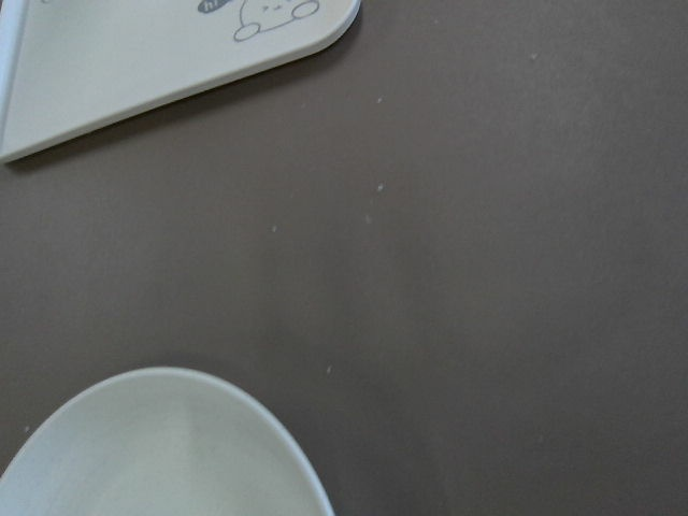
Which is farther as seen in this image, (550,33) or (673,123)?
(550,33)

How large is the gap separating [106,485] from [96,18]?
1.124 feet

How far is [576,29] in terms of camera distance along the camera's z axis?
24.5cm

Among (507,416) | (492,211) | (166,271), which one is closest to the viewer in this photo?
(507,416)

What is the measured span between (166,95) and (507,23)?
21.0 cm

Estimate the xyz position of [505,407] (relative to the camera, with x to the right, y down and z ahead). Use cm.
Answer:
(6.5, 6.2, 20.2)

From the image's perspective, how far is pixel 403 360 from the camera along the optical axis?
0.22 metres

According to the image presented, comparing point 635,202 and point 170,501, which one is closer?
point 635,202

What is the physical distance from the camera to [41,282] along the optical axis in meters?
0.32

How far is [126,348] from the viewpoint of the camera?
0.917 feet

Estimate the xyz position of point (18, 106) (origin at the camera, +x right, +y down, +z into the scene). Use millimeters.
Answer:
(-255, -117, 387)

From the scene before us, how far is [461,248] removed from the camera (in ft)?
0.76

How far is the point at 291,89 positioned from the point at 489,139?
0.406 feet

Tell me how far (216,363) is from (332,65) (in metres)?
0.18

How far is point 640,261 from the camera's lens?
0.20 m

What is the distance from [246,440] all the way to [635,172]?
208mm

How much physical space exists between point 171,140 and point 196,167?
0.106 feet

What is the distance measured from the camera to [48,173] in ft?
1.16

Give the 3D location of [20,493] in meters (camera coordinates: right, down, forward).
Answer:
(-0.162, 0.119, 0.247)

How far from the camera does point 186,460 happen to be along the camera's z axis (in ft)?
0.79

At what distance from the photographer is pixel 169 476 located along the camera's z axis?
9.49 inches

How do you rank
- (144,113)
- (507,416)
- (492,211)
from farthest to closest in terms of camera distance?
(144,113) > (492,211) > (507,416)
